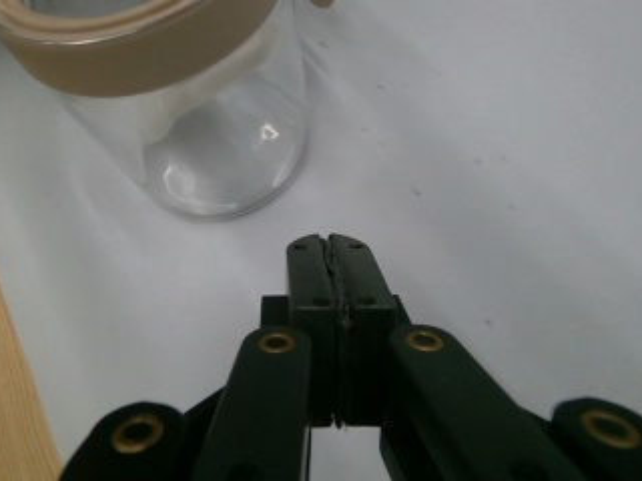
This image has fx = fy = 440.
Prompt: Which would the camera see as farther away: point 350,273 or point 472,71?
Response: My answer is point 472,71.

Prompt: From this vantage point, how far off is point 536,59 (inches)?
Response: The depth is 8 in.

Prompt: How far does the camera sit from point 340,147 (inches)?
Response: The camera is 7 in from point 340,147.

